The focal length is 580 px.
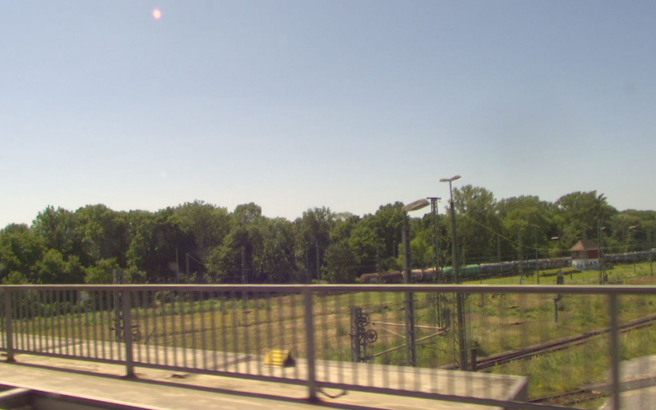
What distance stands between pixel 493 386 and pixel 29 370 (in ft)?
123

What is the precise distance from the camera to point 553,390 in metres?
38.9

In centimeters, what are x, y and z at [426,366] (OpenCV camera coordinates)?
(801, 1286, 4775)

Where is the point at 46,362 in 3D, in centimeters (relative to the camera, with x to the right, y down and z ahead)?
(-385, 206, 739)

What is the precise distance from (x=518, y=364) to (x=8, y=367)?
40.1 m

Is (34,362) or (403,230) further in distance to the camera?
(403,230)

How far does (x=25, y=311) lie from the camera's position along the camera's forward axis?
6940 mm

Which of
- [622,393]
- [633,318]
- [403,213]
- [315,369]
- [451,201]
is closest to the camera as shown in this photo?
[403,213]

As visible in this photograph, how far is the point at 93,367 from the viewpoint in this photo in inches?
274

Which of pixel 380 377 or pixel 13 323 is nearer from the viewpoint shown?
pixel 13 323

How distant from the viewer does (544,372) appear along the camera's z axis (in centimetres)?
4280

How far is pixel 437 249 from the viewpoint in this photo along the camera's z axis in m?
59.8

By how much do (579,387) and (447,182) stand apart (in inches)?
794

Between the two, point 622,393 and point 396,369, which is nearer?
point 622,393

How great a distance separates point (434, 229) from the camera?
198ft

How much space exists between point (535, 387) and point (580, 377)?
4992 millimetres

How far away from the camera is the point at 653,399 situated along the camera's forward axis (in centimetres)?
3644

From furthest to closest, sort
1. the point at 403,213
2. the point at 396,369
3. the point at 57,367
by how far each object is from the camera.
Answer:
the point at 396,369
the point at 403,213
the point at 57,367

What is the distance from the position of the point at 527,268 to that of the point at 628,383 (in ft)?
46.0

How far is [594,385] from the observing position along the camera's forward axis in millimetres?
40525

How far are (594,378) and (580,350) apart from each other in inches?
255

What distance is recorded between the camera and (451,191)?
93.7 ft

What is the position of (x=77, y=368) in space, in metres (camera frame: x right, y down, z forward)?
(-3.20, 2.00, 6.94)
